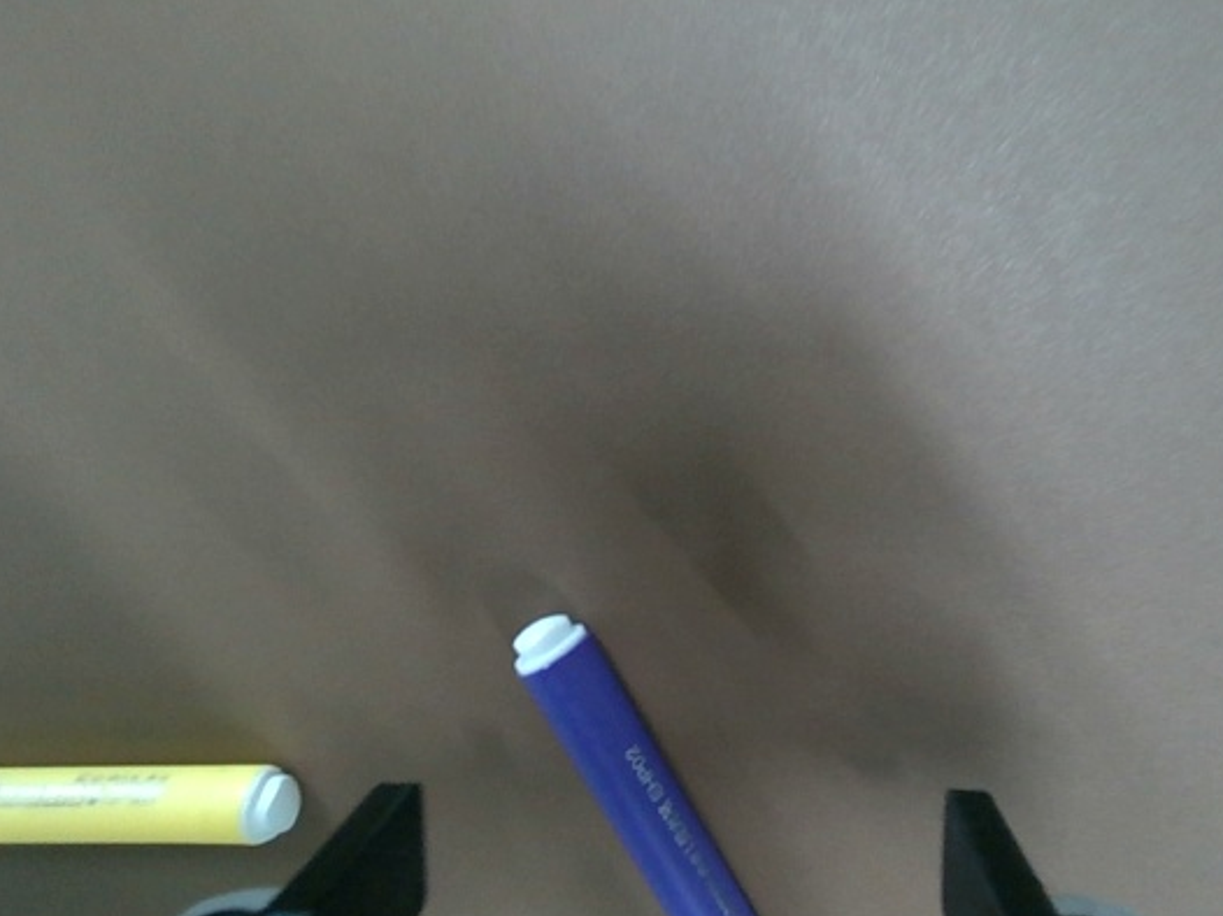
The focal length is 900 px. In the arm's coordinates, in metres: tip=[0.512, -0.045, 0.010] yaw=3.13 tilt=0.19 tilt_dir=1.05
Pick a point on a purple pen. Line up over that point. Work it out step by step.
Purple pen: at (566, 670)
Spot straight below the gripper: (698, 759)
Error right in the picture: about -0.023 m
Error up in the picture: about 0.023 m
Picture right, in the arm's axes = (cos(yaw), sin(yaw)) = (cos(3.13), sin(3.13)) = (-1.000, 0.012)
Picture up, in the arm's axes = (-sin(yaw), cos(yaw)) = (-0.012, -1.000)
Move = error right * picture right + error up * picture up = -0.023 * (-1.000, 0.012) + 0.023 * (-0.012, -1.000) = (0.023, -0.023) m
New position = tip + move = (0.512, -0.045) + (0.023, -0.023) = (0.535, -0.068) m
Distance to move = sqrt(0.023^2 + (-0.023)^2) = 0.033 m
Lined up before moving (within 0.02 m)? 0.033 >= 0.02, so no
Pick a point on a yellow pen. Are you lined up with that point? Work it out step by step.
Yellow pen: at (247, 803)
Spot straight below the gripper: (698, 759)
Error right in the picture: about -0.091 m
Error up in the picture: about -0.008 m
Picture right, in the arm's axes = (cos(yaw), sin(yaw)) = (cos(3.13), sin(3.13)) = (-1.000, 0.012)
Picture up, in the arm's axes = (-sin(yaw), cos(yaw)) = (-0.012, -1.000)
Move = error right * picture right + error up * picture up = -0.091 * (-1.000, 0.012) + (-0.008) * (-0.012, -1.000) = (0.091, 0.007) m
New position = tip + move = (0.512, -0.045) + (0.091, 0.007) = (0.603, -0.038) m
Distance to move = sqrt(0.091^2 + 0.007^2) = 0.091 m
Lined up (within 0.02 m)? 0.091 >= 0.02, so no
